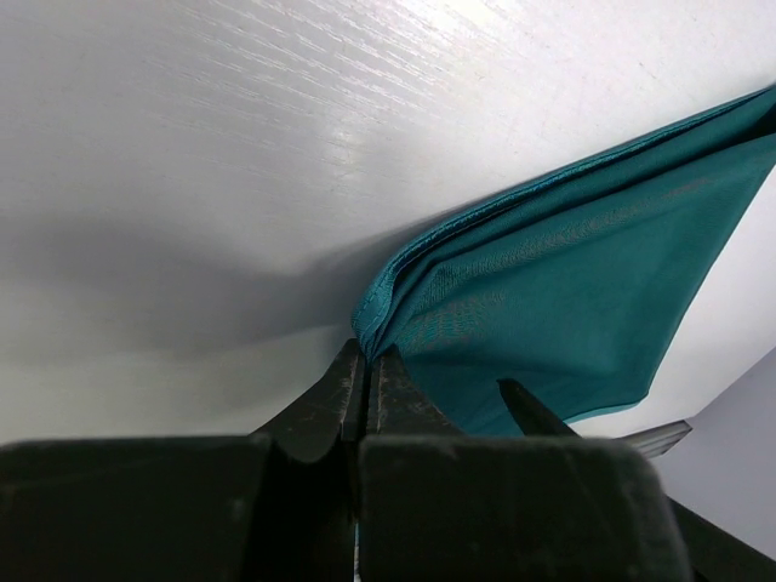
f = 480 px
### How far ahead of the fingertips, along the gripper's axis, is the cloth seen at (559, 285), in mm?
48

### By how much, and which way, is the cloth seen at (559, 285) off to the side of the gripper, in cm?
7.7 right

